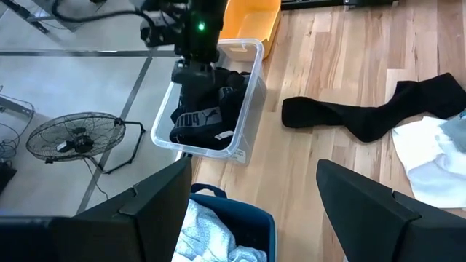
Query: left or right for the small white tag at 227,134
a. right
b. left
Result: b. left
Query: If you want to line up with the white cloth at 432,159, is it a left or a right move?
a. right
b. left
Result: a. right
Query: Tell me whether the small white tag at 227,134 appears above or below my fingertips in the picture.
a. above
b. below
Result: a. above
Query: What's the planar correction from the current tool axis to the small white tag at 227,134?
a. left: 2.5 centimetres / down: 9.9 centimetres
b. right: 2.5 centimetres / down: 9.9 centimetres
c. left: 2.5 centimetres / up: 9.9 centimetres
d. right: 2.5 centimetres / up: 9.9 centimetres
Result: a. left: 2.5 centimetres / down: 9.9 centimetres
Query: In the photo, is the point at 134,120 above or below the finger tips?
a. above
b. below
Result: a. above
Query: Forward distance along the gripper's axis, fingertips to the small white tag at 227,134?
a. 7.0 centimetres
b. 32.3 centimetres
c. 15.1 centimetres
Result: b. 32.3 centimetres
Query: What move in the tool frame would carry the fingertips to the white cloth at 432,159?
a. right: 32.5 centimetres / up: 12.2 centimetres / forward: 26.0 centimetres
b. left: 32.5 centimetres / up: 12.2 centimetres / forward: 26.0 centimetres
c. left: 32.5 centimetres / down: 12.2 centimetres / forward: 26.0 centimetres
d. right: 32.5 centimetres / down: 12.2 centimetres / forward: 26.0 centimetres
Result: d. right: 32.5 centimetres / down: 12.2 centimetres / forward: 26.0 centimetres
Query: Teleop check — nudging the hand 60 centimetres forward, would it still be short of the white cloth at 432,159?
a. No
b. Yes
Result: a. No
